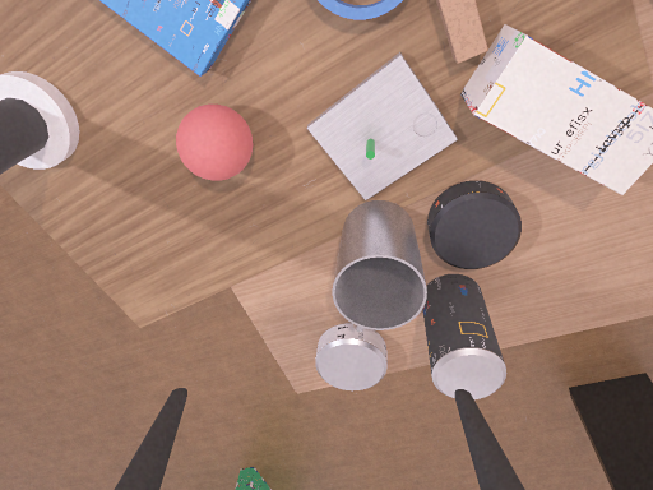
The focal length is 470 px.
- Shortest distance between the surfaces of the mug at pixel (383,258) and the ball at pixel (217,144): 11.1cm
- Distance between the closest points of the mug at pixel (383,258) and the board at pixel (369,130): 0.7cm
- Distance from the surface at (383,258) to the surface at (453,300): 8.5cm
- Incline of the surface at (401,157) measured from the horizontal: 0 deg
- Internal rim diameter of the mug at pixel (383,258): 7.5cm
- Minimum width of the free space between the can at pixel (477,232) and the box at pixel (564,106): 5.6cm
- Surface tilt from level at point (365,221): 88 deg
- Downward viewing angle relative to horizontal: 58 deg
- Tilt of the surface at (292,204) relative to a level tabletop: 0 deg
